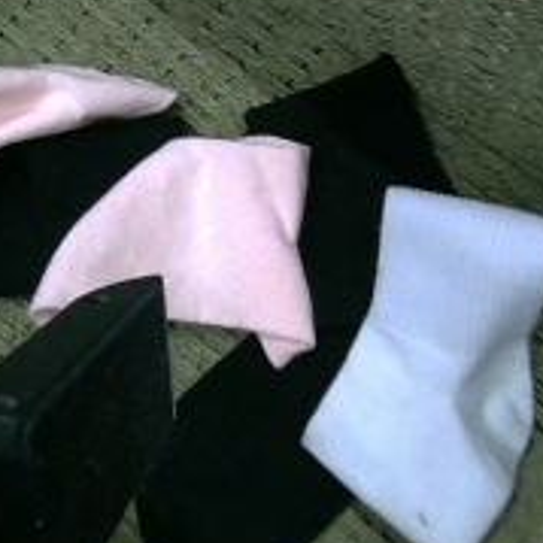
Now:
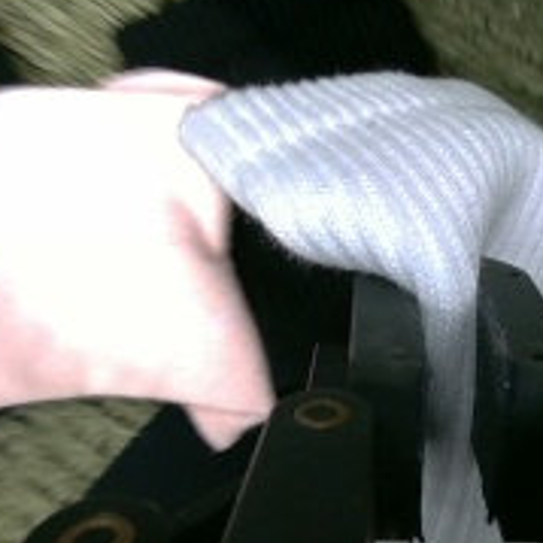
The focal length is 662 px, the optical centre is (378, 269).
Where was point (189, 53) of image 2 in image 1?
[287, 127]
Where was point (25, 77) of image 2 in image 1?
[193, 134]
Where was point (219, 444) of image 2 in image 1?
[278, 363]
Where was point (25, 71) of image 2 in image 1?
[190, 132]
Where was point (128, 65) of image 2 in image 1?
[250, 132]
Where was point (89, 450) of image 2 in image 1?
[191, 366]
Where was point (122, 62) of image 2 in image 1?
[246, 130]
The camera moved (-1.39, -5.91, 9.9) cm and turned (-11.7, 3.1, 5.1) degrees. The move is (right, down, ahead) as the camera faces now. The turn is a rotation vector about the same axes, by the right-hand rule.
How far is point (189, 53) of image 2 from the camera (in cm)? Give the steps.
Same point in image 1: (287, 127)
Lens distortion: small
With the camera's turn undone = (287, 127) rotated by (11.7, -3.1, -5.1) degrees = (223, -14)
Disparity in y = -14 - 53 = -67 px
Pixels from centre = -14 - 269 = -283 px
Depth = (focal length * move down - pixels from centre * move ahead) / disparity = (662 * (-5.91) - (-283) * 9.9) / (-67) = (-3912.42 - (-2801.7)) / (-67) = -1110.72 / (-67) = 16.6 cm
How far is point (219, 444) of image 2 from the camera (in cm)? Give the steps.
Same point in image 1: (278, 363)
Lens distortion: small
With the camera's turn undone = (278, 363) rotated by (11.7, -3.1, -5.1) degrees = (245, 238)
Disparity in y = 238 - 444 = -206 px
Pixels from centre = 238 - 269 = -31 px
Depth = (focal length * move down - pixels from centre * move ahead) / disparity = (662 * (-5.91) - (-31) * 9.9) / (-206) = (-3912.42 - (-306.9)) / (-206) = -3605.52 / (-206) = 17.5 cm
